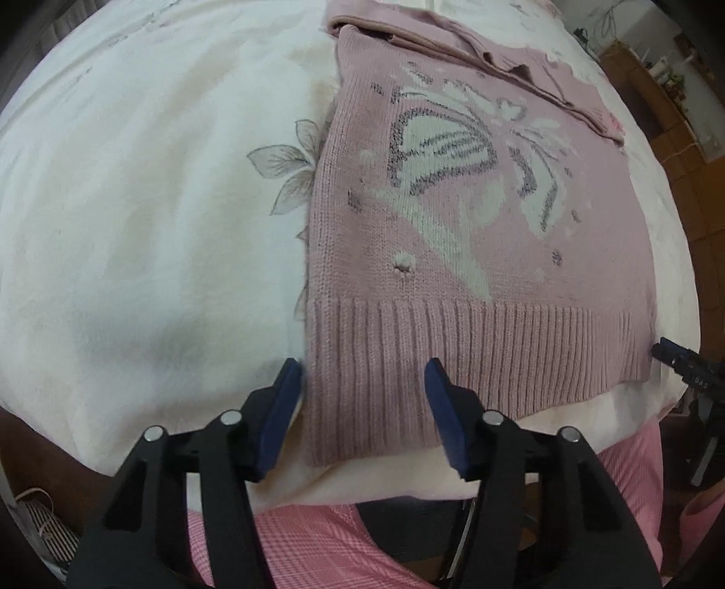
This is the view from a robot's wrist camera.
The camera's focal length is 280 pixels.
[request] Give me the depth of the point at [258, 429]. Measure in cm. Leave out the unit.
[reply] 7.2
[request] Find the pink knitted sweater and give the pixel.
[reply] [476, 217]
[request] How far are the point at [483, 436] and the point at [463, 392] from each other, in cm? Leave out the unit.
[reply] 2.1
